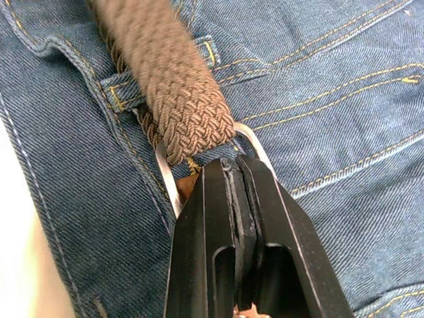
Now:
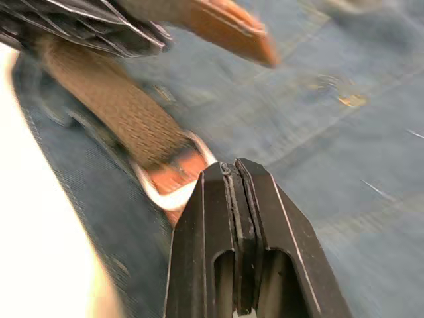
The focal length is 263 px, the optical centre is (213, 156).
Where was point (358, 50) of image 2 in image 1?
out of view
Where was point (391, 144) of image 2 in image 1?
out of view
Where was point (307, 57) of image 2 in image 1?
[397, 35]
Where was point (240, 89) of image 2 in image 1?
[306, 60]
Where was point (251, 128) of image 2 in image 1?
[316, 124]
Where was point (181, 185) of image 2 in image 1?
hidden
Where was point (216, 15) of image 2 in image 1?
out of view
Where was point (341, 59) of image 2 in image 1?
out of view
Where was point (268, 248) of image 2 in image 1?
on the gripper
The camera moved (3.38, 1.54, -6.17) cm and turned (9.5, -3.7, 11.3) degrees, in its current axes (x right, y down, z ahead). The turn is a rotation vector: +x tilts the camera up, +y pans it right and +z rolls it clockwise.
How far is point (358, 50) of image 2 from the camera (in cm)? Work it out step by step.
Match in image 1: out of view, so can't triangulate
Depth ≈ 25.1 cm
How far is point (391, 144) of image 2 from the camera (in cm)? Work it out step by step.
Match in image 1: out of view, so can't triangulate
Depth ≈ 20.3 cm
